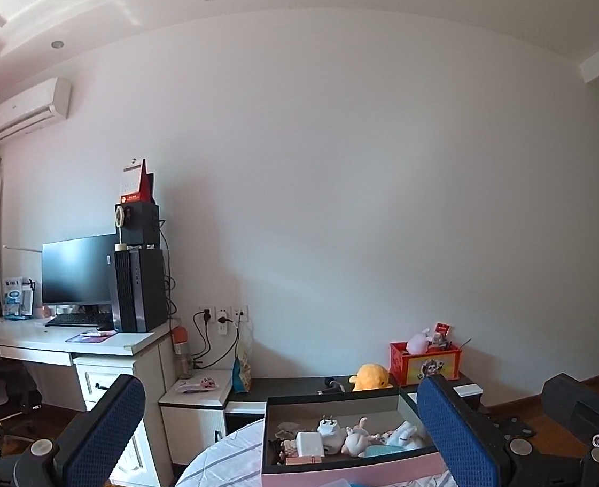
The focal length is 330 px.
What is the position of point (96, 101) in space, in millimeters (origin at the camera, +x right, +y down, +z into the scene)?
(-1270, -961, 1683)

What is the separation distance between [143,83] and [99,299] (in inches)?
51.49

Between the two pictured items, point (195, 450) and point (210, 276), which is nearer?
point (195, 450)

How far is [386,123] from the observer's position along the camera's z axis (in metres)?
1.694

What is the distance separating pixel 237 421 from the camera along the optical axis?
4.032 feet

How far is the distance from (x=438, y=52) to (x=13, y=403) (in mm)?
3190

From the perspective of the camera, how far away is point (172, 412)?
3.959 ft

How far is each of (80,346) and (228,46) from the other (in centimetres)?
179.0

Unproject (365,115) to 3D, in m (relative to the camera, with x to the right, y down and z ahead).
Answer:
(0.367, -0.706, 1.694)

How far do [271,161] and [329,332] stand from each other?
92.6cm

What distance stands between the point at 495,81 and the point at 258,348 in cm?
224.3

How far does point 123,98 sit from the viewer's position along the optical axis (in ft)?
5.527

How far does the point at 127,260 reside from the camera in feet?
4.207

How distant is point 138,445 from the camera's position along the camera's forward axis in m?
1.055

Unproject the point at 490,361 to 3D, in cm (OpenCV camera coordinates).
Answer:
(115.2, 65.9, 163.1)

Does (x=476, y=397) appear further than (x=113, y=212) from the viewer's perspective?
No

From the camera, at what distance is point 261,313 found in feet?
5.320

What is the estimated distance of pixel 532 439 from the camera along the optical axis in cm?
124.0

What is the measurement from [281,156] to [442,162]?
88.7 cm

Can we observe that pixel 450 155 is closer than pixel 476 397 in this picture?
No

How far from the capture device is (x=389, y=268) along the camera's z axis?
1.647 m
